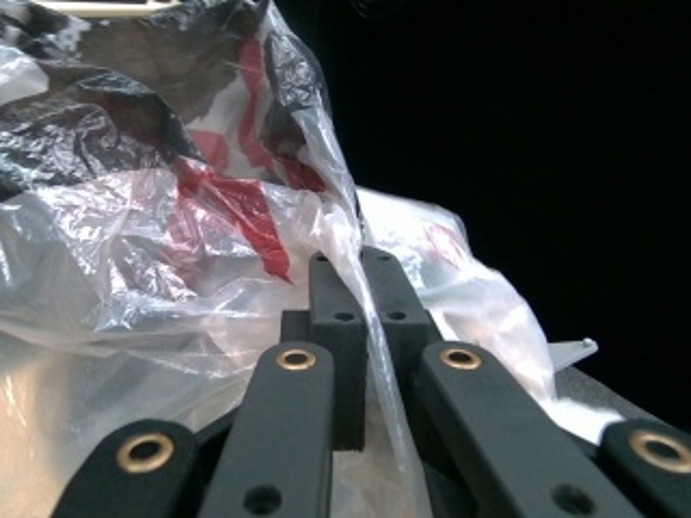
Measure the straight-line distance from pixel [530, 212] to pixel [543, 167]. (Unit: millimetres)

104 mm.

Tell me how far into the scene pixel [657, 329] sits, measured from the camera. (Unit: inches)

39 in.

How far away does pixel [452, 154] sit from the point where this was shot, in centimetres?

118 cm.

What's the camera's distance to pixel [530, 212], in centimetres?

109 cm.

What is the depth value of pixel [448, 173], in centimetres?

120 cm.

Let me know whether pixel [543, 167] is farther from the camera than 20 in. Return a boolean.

True

